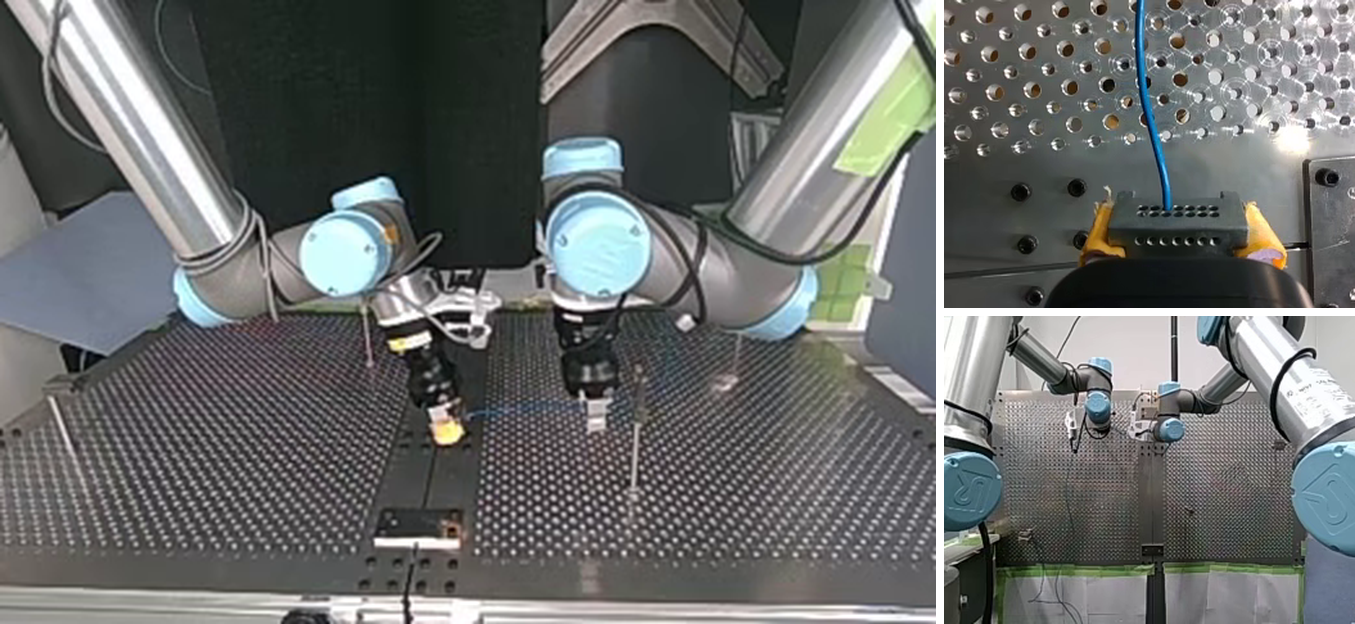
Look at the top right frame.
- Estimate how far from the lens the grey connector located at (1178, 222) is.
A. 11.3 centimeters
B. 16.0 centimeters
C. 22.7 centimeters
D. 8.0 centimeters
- A.
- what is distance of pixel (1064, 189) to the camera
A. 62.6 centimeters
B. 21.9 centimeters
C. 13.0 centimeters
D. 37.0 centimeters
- B.
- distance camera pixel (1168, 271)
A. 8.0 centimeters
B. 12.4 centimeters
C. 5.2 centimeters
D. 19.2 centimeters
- A.
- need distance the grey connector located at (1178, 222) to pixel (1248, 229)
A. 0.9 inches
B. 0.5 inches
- A.
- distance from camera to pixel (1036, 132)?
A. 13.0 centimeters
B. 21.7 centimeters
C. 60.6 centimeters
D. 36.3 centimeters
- B.
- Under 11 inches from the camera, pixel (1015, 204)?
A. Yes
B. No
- A.
